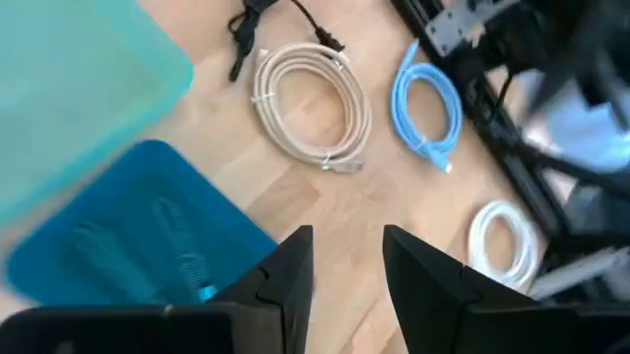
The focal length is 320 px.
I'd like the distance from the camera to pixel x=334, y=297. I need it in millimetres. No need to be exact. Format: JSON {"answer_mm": 355}
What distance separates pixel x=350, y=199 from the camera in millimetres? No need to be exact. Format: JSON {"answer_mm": 379}
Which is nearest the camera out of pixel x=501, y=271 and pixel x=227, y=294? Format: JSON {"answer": "pixel x=227, y=294"}
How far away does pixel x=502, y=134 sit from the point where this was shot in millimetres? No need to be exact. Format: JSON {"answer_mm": 486}
